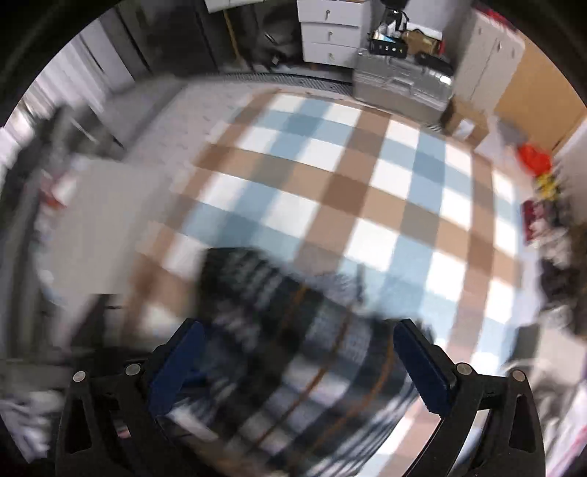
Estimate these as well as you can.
### So is the spot at (x=474, y=301) further from the camera than 48 cm, would you say?
(A) No
(B) Yes
A

### Please verify whether the lens is less than 50 cm from the spot at (x=158, y=268).
(A) Yes
(B) No
A

### What's the depth to the spot at (x=465, y=247)?
(A) 27.6 cm
(B) 45.8 cm
A

